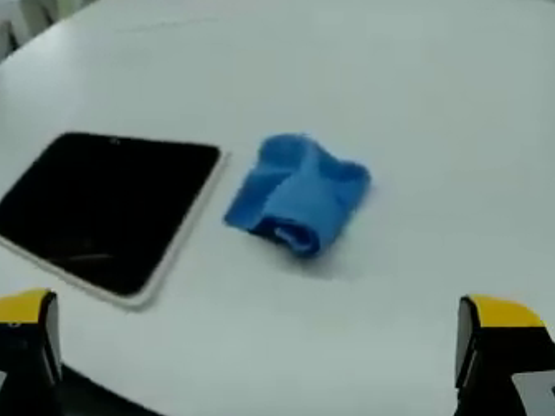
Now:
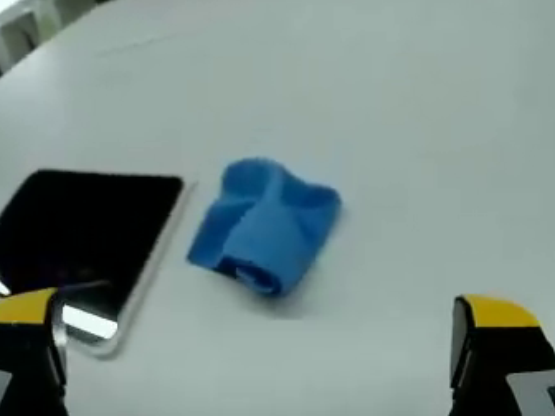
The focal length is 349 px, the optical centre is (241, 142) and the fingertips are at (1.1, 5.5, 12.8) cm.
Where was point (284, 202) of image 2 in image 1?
[320, 174]
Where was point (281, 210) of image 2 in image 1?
[317, 181]
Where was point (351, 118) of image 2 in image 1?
[378, 108]
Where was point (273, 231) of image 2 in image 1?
[309, 199]
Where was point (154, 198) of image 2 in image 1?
[191, 165]
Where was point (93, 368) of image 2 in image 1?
[120, 319]
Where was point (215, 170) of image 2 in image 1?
[251, 144]
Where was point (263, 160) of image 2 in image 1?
[299, 137]
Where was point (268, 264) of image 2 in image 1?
[309, 223]
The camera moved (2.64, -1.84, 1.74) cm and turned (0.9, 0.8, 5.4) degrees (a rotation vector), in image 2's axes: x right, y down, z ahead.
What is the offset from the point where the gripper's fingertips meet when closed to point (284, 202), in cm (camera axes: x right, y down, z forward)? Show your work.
Same point in image 1: (320, 174)
Lens distortion: small
Without the rotation = (320, 174) rotated by (-0.9, -0.8, -5.4) degrees = (318, 172)
Shift in x = 318 - 284 = 34 px
Pixels from centre = 318 - 241 = 77 px
Depth = (focal length · move right - pixels from centre · move ahead) / shift = (349 · 2.64 - 77 · 1.74) / 34 = (921.36 - 133.98) / 34 = 787.38 / 34 = 23.2 cm
Right of the camera = (x - centre x) · depth / focal length = (284 - 241) · 23.2 / 349 = 2.9 cm
Down from the camera = (y - centre y) · depth / focal length = (202 - 142) · 23.2 / 349 = 4.0 cm
Offset = (right, down, depth) - fingertips = (2.9, 4.0, 23.2) - (1.1, 5.5, 12.8) = (1.8, -1.5, 10.4) cm
Between the fingers? no
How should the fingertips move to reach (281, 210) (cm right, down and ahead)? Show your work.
Same point in image 1: (317, 181)
Lens distortion: small
Without the rotation = (317, 181) rotated by (-0.9, -0.8, -5.4) degrees = (316, 179)
Shift in x = 316 - 281 = 35 px
Pixels from centre = 316 - 241 = 75 px
Depth = (focal length · move right - pixels from centre · move ahead) / shift = (349 · 2.64 - 75 · 1.74) / 35 = (921.36 - 130.5) / 35 = 790.86 / 35 = 22.6 cm
Right of the camera = (x - centre x) · depth / focal length = (281 - 241) · 22.6 / 349 = 2.6 cm
Down from the camera = (y - centre y) · depth / focal length = (210 - 142) · 22.6 / 349 = 4.4 cm
Offset = (right, down, depth) - fingertips = (2.6, 4.4, 22.6) - (1.1, 5.5, 12.8) = (1.5, -1.1, 9.8) cm
Between the fingers? no
